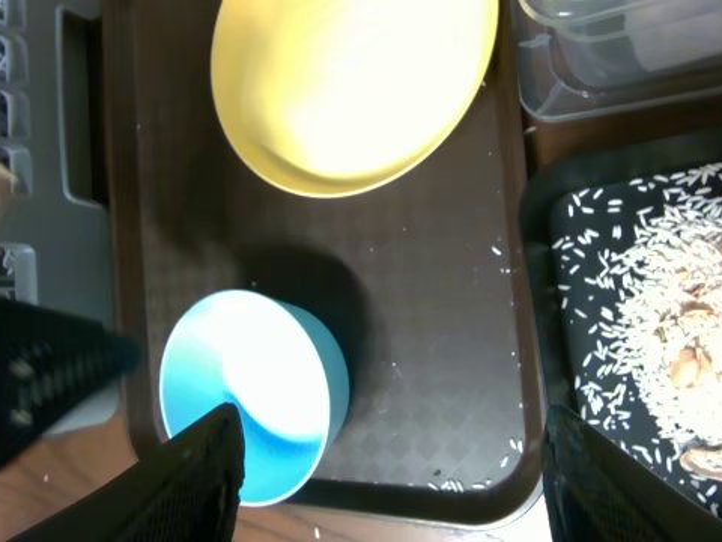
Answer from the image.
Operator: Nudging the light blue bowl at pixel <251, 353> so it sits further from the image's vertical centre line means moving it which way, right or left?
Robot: left
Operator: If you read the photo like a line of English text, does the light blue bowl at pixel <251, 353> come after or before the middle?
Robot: before
